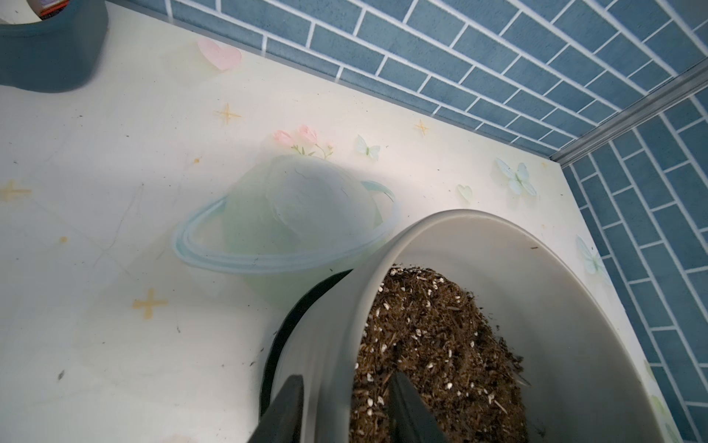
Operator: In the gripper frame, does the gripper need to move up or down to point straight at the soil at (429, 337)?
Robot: Down
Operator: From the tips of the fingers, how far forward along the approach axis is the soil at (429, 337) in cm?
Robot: Approximately 6.7 cm
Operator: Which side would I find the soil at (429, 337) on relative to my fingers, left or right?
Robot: Right
